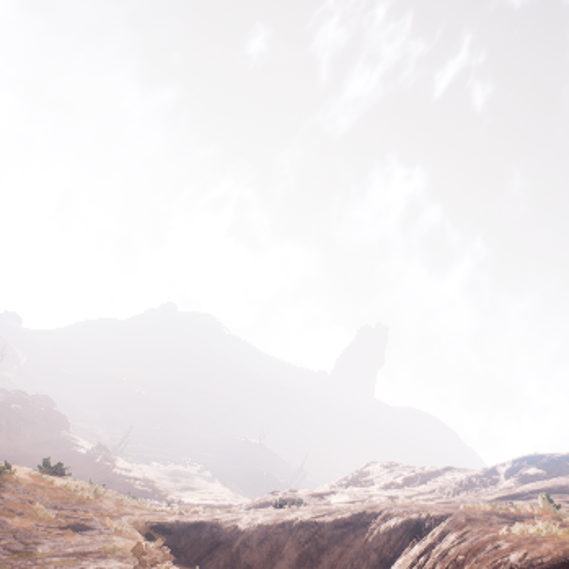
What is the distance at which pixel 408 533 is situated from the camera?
12917mm

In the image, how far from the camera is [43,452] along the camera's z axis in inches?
2720

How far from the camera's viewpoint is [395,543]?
12941 millimetres

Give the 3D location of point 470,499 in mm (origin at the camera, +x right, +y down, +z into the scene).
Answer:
(7832, 8663, 22666)

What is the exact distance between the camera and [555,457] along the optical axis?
3626 cm

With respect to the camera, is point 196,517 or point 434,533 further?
point 196,517

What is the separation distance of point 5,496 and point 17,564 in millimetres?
4096

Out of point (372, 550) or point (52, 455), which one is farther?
point (52, 455)

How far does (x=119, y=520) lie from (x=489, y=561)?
12.6m

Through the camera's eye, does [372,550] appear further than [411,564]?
Yes

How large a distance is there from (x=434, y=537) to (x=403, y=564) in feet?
2.76

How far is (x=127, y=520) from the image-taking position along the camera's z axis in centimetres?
1760

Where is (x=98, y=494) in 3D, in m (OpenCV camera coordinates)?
(-6.39, 7.11, 19.88)

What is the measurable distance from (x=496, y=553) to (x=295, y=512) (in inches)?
384

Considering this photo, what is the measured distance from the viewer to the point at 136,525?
17309 millimetres

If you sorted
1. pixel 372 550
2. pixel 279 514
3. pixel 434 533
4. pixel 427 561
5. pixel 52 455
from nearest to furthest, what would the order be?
pixel 427 561
pixel 434 533
pixel 372 550
pixel 279 514
pixel 52 455

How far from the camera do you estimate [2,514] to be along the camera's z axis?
15989mm

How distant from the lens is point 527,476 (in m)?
35.1

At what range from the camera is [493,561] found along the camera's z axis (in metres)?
8.27

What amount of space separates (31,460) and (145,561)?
203 feet

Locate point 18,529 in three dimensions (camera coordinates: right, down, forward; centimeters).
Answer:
(-700, 632, 1541)

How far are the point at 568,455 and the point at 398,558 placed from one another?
28989 millimetres

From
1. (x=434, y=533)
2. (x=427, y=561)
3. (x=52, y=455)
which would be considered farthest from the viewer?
(x=52, y=455)
